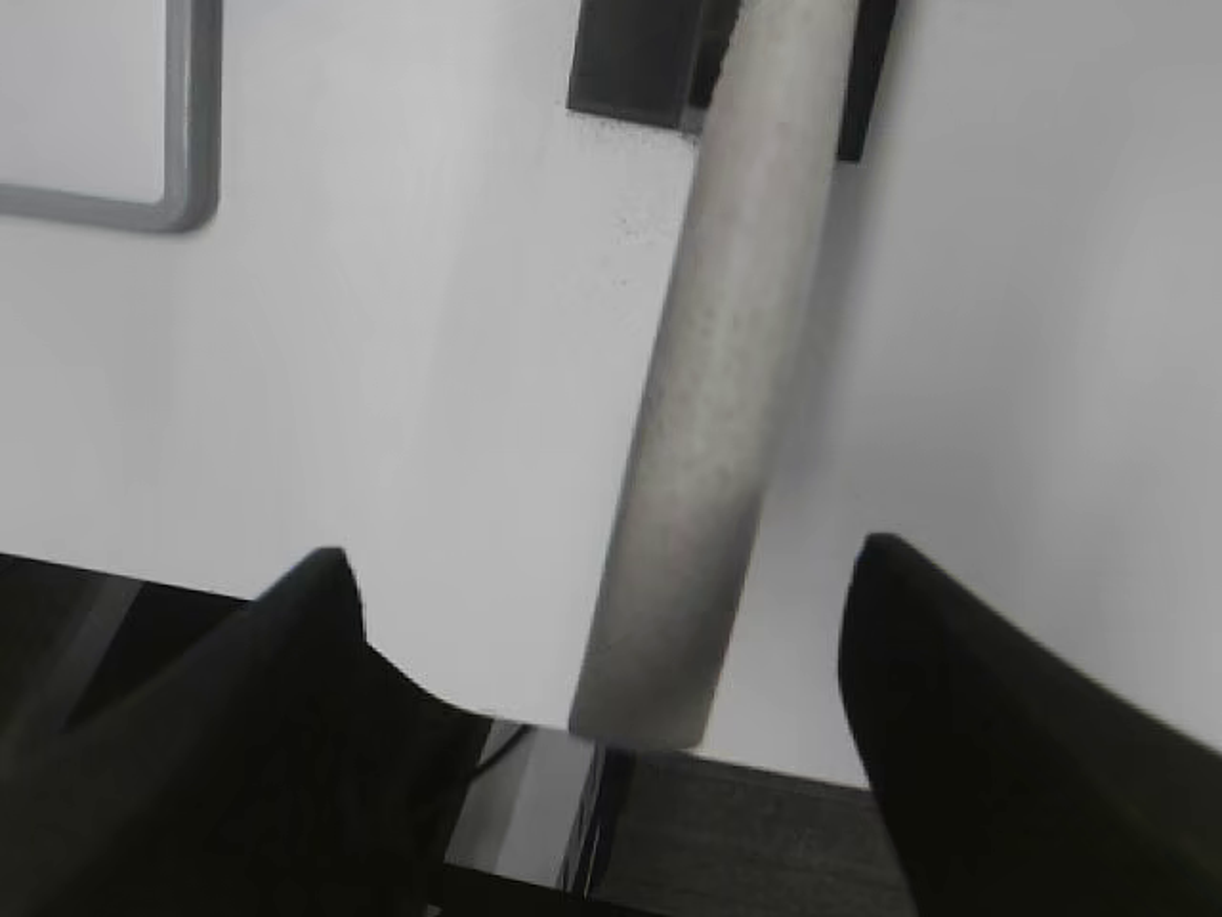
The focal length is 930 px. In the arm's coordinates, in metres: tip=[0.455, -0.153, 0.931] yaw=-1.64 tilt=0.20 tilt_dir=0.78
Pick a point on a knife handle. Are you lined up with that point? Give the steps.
Knife handle: pixel (737, 381)
Where the gripper would land: (611, 598)
Gap right in the picture ≈ 0.016 m
Gap up in the picture ≈ 0.030 m
Picture right, in the arm's axes = (cos(yaw), sin(yaw)) = (cos(-1.64), sin(-1.64)) = (-0.069, -0.998)
Picture up, in the arm's axes = (-sin(yaw), cos(yaw)) = (0.998, -0.069)
Move = gap right * picture right + gap up * picture up = 0.016 * (-0.069, -0.998) + 0.030 * (0.998, -0.069) = (0.029, -0.018) m
Goal = tip + move = (0.455, -0.153) + (0.029, -0.018) = (0.484, -0.171) m
Distance to move = sqrt(0.029^2 + (-0.018)^2) = 0.034 m
Lined up (within 0.02 m)? 0.034 >= 0.02, so no
